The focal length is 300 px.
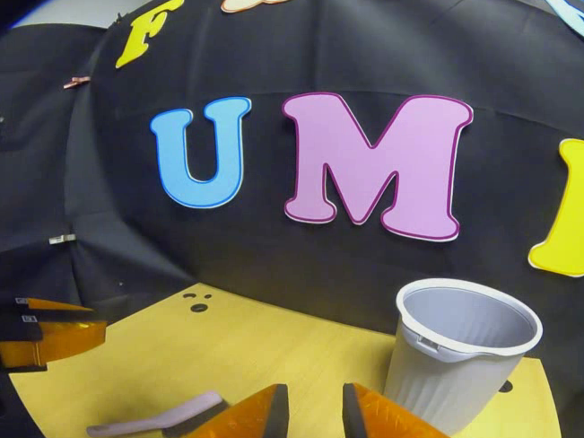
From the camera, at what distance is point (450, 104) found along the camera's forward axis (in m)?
0.396

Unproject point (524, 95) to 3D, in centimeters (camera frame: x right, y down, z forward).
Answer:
(38.5, -27.2, 32.9)

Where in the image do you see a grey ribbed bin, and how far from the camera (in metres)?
[457,355], 0.229 metres

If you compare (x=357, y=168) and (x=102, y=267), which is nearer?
(x=357, y=168)

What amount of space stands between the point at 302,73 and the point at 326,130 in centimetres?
15.0

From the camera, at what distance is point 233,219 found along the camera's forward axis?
0.690 m

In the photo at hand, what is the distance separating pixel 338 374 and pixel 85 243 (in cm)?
90.1

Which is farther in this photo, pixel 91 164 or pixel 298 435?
pixel 91 164

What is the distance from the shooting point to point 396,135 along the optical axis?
0.460m

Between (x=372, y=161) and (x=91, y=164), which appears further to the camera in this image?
(x=91, y=164)

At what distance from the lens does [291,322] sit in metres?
0.672

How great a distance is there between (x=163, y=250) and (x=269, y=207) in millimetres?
429

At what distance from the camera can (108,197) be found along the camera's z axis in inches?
31.72

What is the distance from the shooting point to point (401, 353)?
31.0 cm

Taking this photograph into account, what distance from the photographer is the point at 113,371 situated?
1.416 feet

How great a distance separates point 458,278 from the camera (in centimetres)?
48.4

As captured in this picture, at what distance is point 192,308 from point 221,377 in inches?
12.65

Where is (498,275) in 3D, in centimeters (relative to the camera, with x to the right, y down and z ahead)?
(40.1, 10.9, 44.2)
